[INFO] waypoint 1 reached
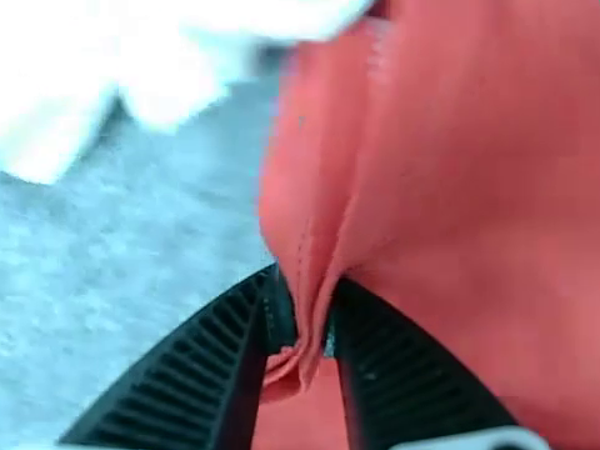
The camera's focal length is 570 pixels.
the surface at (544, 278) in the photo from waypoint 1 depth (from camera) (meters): 0.14
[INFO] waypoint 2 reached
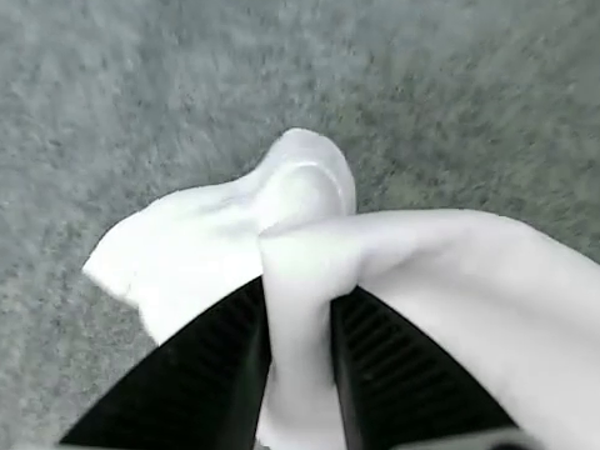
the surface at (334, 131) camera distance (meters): 0.23
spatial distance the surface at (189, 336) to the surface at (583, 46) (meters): 0.20
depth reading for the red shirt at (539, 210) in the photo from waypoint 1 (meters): 0.13
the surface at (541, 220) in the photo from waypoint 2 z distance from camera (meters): 0.24
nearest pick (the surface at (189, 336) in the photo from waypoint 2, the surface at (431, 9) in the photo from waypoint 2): surface at (189, 336) in the photo from waypoint 2
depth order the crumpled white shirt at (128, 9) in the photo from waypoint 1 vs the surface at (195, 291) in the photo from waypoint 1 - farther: surface at (195, 291) in the photo from waypoint 1
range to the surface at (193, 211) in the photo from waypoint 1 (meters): 0.14
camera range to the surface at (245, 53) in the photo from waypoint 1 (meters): 0.11
